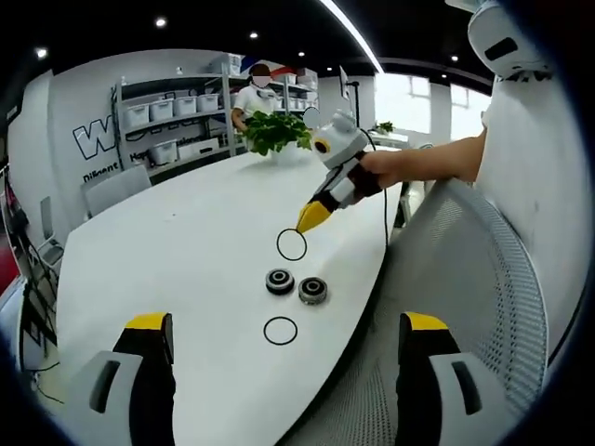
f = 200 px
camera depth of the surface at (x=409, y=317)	9 cm
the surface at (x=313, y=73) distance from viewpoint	383 cm
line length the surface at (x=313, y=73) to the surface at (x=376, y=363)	546 cm
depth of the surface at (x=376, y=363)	18 cm
